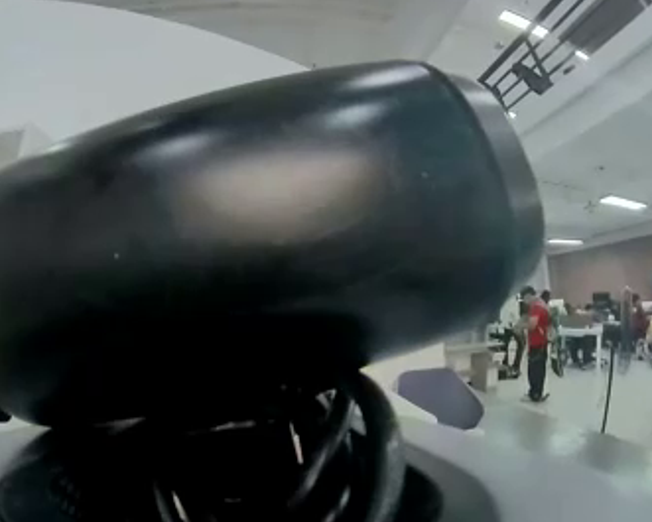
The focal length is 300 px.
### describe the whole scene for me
a large, glossy black rounded object fills much of the view, with dark cables below it. behind it on the right is a bright indoor space with a pale floor, tables and a person in a red top and dark trousers. there are lights and a dark metal frame up by the ceiling.

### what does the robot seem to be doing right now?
it's hard to tell, since a big dark object blocks most of the view and no clear task is visible.

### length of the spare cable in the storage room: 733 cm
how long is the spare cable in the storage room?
the spare cable in the storage room is 733 cm long.

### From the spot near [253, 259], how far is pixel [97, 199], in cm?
About 3.7 centimetres.

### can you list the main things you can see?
a big shiny black rounded object, some dark cables, a person in a red top, white tables, a thin dark pole and ceiling lights.

